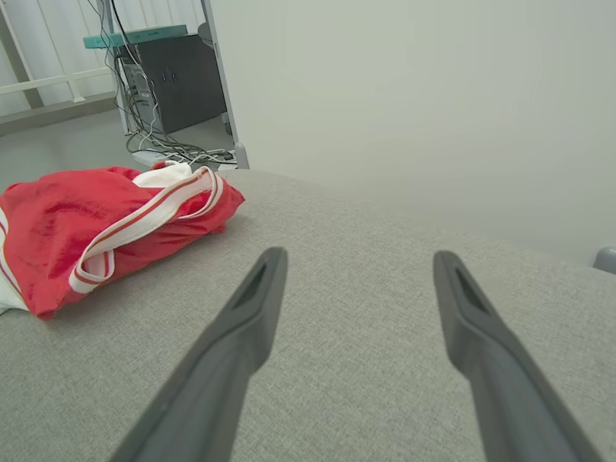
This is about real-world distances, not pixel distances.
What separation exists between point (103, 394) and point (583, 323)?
35.0 cm

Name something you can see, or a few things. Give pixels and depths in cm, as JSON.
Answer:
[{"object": "garment", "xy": [85, 233], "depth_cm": 32.4}]

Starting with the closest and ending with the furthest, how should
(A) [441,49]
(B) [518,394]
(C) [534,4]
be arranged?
1. (B) [518,394]
2. (C) [534,4]
3. (A) [441,49]

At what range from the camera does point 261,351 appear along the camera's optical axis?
87mm

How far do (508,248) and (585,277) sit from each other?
77mm

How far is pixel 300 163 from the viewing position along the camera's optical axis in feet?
3.294

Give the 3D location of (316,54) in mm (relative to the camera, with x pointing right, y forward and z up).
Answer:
(19, 806, 376)

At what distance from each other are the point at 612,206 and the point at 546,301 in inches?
13.98

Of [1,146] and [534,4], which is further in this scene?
[1,146]

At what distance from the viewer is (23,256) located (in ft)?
1.106

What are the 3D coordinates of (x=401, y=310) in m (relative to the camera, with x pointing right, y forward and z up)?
(0.075, 0.290, -0.064)

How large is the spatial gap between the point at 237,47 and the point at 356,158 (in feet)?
1.430

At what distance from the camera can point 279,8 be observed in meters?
0.826

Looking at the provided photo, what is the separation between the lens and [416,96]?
2.198 ft

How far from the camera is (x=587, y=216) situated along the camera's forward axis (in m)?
0.532

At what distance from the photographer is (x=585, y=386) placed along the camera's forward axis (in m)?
0.209

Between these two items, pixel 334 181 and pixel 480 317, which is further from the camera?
pixel 334 181

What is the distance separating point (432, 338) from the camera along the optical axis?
0.260 meters
